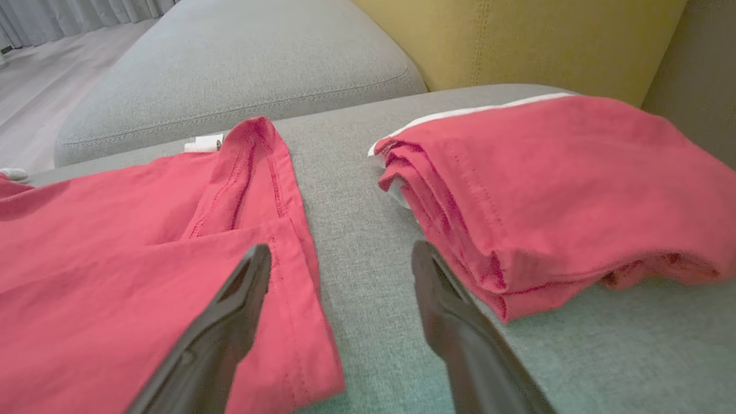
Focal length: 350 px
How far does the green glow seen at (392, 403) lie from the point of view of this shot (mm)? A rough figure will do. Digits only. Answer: 124
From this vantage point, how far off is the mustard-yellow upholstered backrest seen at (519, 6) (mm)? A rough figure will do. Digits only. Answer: 412
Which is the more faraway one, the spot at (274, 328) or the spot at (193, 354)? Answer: spot at (274, 328)
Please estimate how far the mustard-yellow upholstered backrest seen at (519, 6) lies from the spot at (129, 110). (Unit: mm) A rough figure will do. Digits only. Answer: 499
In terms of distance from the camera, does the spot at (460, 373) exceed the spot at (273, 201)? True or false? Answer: False
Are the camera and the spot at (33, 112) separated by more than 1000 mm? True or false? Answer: True
